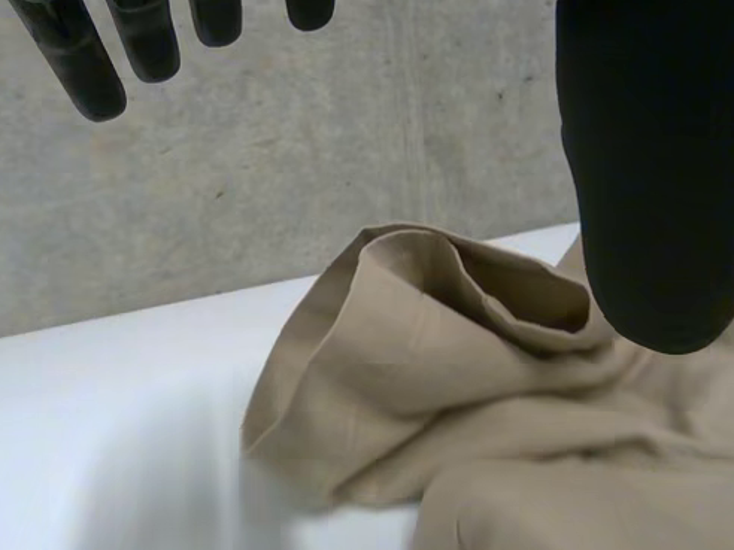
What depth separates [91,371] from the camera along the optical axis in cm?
47.8

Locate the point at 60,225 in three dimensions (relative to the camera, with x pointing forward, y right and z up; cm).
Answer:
(53.8, -29.3, 4.7)

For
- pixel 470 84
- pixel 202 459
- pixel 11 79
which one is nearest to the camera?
pixel 202 459

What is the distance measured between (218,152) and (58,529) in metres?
0.354

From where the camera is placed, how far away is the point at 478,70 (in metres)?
0.611

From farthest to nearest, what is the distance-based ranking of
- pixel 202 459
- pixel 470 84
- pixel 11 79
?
pixel 470 84
pixel 11 79
pixel 202 459

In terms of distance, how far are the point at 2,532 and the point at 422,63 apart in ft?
1.720

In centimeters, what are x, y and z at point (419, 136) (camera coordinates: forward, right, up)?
(61.3, 5.5, 14.6)

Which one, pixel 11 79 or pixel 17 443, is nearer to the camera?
pixel 17 443

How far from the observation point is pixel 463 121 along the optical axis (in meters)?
0.621

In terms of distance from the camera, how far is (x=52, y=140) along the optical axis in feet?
1.693

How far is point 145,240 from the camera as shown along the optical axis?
1.849ft

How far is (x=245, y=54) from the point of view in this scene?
544 mm

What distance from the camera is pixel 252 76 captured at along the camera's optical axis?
55.1cm

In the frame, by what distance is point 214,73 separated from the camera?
21.25 inches

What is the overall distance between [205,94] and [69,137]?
0.132 meters

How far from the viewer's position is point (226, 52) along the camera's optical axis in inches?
21.17

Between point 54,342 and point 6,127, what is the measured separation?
0.201 metres

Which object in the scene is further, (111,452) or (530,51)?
(530,51)

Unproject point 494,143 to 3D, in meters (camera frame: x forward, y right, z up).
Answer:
(0.637, 0.137, 0.143)

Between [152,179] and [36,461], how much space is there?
276mm

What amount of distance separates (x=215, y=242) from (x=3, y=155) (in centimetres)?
20.8

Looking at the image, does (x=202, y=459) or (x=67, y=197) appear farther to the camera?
(x=67, y=197)
